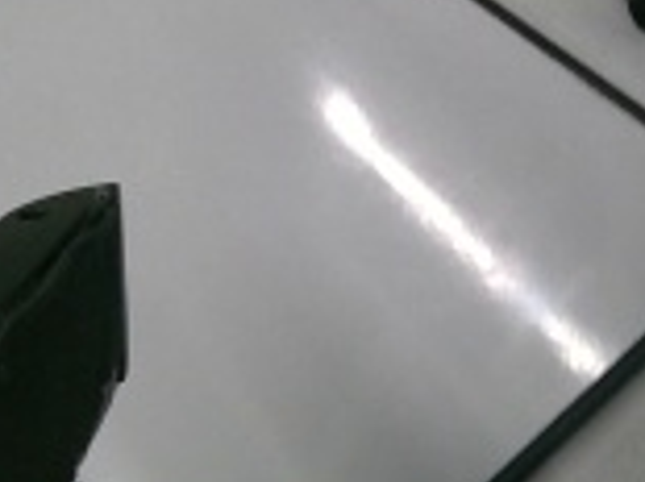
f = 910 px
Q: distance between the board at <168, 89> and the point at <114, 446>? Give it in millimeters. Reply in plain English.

From the board at <168, 89> to the point at <114, 446> it is 77 mm.

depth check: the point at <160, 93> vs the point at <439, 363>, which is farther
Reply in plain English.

Between the point at <160, 93> and the point at <439, 363>, the greater distance from the camera belongs to the point at <160, 93>.

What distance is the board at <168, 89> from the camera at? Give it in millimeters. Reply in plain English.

The depth of the board at <168, 89> is 194 mm.

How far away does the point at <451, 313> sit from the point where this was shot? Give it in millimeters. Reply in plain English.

Seen from the camera, the point at <451, 313> lies at a depth of 160 mm.

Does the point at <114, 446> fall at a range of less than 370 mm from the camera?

Yes.

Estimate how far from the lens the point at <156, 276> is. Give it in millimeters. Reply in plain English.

Seen from the camera, the point at <156, 276> lies at a depth of 171 mm.

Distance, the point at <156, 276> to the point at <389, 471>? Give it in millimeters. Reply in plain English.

The real-world distance between the point at <156, 276> and the point at <389, 471> is approximately 57 mm.

